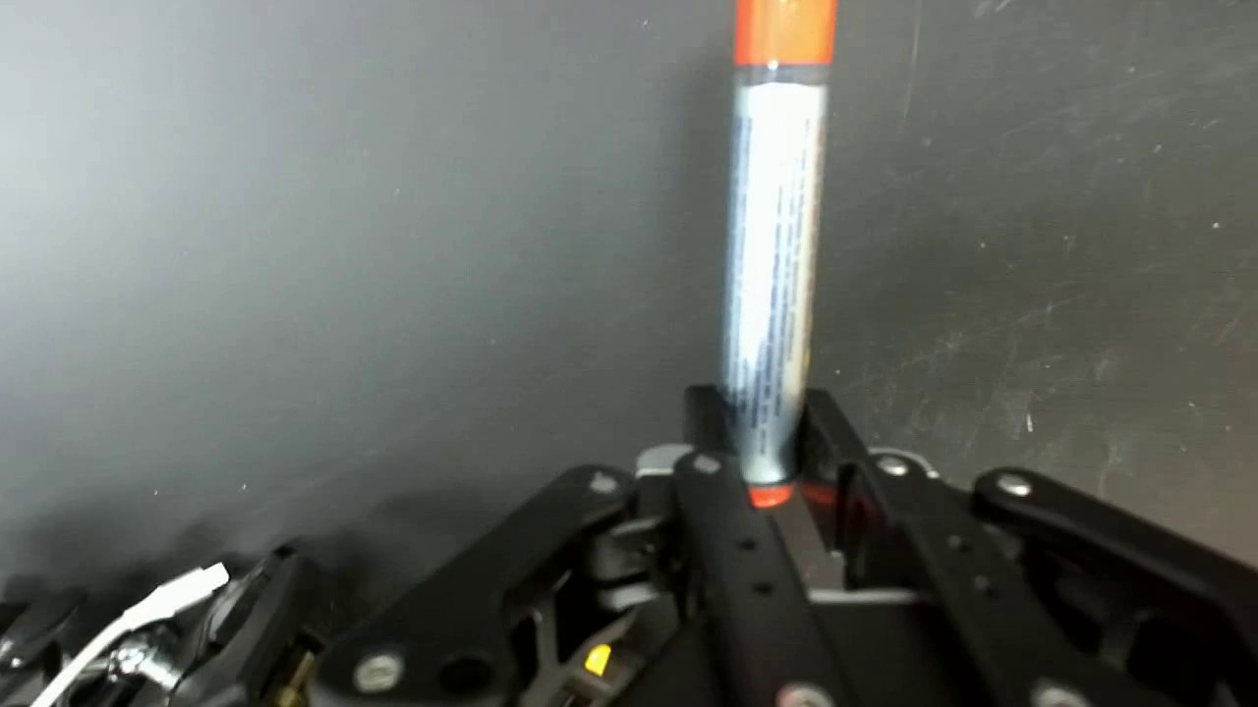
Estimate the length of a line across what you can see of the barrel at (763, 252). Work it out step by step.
Real size ~ 1.9 cm
Edges: (727, 251), (816, 254)
Size in the image = sqrt((816 - 727)**2 + (254 - 251)**2) = 89 px
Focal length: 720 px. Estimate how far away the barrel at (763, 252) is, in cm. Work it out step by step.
Distance = focal length * real size / size in the image = 720 * 1.9 / 89 = 15.4 cm
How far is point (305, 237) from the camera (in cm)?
23.5
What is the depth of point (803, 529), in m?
0.30
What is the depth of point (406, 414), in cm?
26.6
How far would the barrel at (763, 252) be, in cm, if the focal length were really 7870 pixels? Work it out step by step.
Distance = focal length * real size / size in the image = 7870 * 1.9 / 89 = 168.0 cm
